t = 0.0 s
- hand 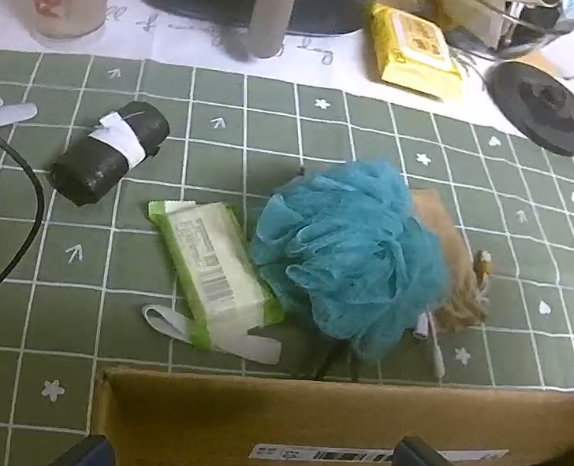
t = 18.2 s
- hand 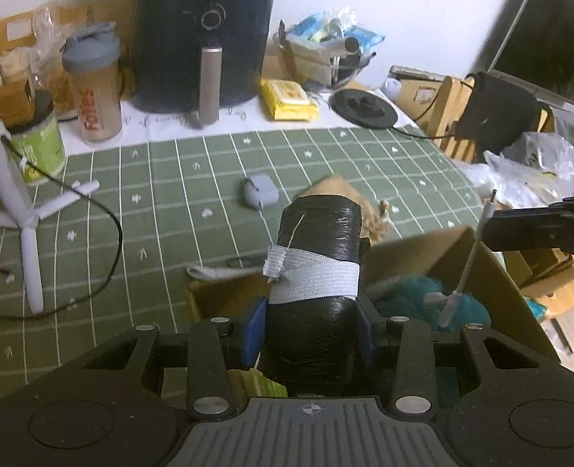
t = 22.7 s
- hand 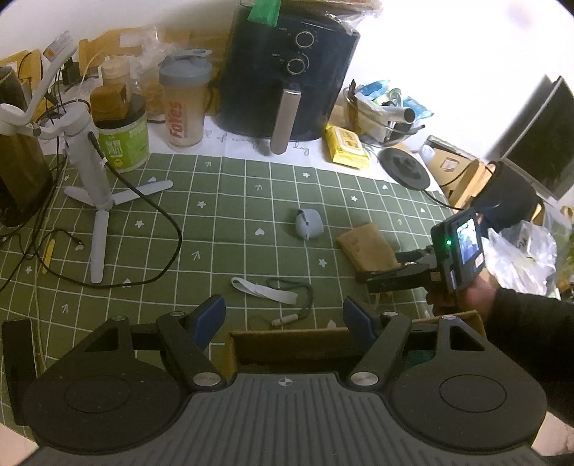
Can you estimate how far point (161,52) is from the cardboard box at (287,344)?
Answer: Roughly 716 millimetres
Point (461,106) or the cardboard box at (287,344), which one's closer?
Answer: The cardboard box at (287,344)
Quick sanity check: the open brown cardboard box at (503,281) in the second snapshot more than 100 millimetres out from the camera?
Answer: Yes
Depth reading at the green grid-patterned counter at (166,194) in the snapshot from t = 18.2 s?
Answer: Roughly 471 millimetres
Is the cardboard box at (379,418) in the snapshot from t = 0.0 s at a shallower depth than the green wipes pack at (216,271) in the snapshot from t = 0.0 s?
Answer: Yes
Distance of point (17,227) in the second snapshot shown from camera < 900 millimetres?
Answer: Yes
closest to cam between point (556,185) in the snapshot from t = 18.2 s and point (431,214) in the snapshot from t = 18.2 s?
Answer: Point (431,214) in the snapshot from t = 18.2 s
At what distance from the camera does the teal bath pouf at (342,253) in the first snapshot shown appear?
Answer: Roughly 341 millimetres
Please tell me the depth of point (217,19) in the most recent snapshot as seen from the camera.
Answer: Roughly 558 millimetres
